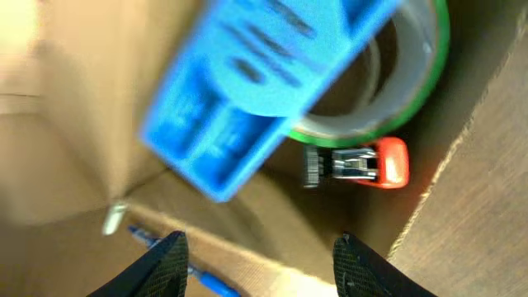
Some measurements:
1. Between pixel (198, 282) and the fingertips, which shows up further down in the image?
Pixel (198, 282) is further down in the image.
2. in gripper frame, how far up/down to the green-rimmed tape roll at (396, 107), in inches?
It's 1.4in up.
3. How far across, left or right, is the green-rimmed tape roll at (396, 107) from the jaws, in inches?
Approximately 2.4in right.
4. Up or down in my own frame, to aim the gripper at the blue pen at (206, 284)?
Go down.
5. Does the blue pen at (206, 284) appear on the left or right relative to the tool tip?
Left.
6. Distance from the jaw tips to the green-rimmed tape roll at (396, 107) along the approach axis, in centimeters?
Approximately 4.6cm.
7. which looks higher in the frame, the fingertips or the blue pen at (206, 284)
The fingertips are higher in the frame.
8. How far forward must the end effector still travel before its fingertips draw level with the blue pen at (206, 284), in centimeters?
About 10.6cm along the axis.
